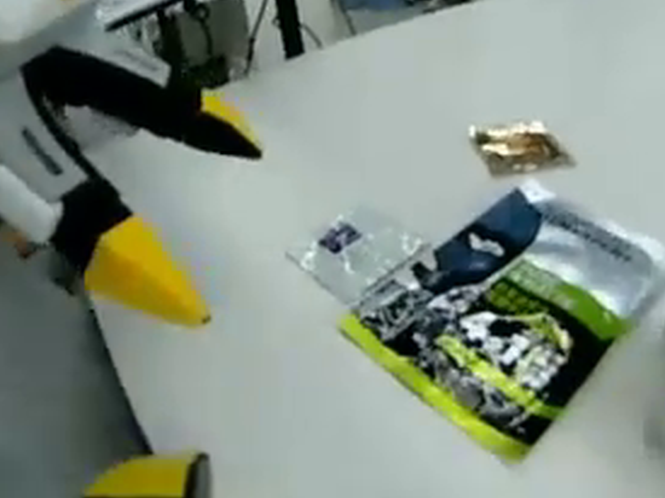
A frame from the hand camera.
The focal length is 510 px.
What is the Euclidean distance between point (x=569, y=458) and point (x=359, y=235)? I need it in centimeters.
Answer: 17.9cm
How far from point (x=320, y=10) is point (x=288, y=226)? I need it in centimeters.
Answer: 209.2cm
Am I right that point (x=320, y=10) is closer to the camera than point (x=359, y=235), or not?
Answer: Nope
does point (x=569, y=458) exceed 9cm in distance from the camera
Answer: Yep
Work out which of point (x=579, y=85) and point (x=288, y=226) is closer to the camera.
Answer: Point (x=288, y=226)
What's the distance from my viewpoint to point (x=421, y=168)? I need it in centimeters.
Answer: 35.4cm
Say how far point (x=499, y=342) is from point (x=579, y=85). I need it in centimeters.
Answer: 31.9cm
